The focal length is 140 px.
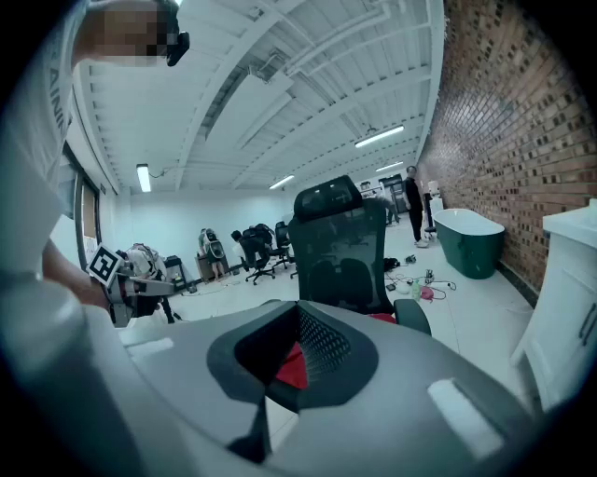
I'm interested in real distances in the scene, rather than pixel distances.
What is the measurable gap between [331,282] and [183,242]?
4027 mm

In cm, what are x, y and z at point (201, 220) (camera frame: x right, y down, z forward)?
(-274.1, -37.2, 347.4)

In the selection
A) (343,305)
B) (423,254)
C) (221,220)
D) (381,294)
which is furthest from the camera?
(221,220)

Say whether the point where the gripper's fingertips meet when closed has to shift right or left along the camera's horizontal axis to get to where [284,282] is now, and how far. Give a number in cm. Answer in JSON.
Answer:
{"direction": "left", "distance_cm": 27.6}

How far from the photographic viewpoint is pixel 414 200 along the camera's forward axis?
222.7 centimetres

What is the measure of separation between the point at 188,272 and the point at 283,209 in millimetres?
3816

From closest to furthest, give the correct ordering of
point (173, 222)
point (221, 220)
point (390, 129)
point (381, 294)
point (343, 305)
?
point (381, 294) → point (343, 305) → point (390, 129) → point (173, 222) → point (221, 220)

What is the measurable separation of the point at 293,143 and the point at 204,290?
392.3cm

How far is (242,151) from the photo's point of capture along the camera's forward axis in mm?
2763

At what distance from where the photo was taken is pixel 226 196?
4011mm

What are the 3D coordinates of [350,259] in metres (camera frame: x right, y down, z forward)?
(0.233, 0.121, 0.632)

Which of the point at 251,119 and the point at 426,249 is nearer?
the point at 251,119

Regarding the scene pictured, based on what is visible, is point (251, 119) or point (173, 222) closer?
point (251, 119)

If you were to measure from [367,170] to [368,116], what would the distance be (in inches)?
108.07

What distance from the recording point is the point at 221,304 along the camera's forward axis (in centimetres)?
194.1

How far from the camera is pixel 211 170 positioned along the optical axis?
3004mm

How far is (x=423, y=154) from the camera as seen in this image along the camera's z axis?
3227 mm

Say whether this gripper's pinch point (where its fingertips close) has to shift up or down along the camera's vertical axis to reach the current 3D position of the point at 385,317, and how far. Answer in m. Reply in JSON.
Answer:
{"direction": "down", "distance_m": 0.322}

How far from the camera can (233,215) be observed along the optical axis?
4.113 metres

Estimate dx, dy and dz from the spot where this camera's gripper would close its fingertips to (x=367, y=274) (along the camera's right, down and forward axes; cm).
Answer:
(30.5, 12.9, 47.7)

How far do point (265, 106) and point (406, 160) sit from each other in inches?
207.58

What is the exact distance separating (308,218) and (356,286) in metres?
0.424

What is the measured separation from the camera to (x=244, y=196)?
14.517 feet

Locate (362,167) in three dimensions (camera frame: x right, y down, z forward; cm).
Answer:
(228.9, -245.2, 468.4)

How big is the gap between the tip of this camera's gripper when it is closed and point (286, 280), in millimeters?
2469

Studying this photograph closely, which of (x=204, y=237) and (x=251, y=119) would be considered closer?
(x=251, y=119)

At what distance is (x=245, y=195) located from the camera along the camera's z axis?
4452 mm
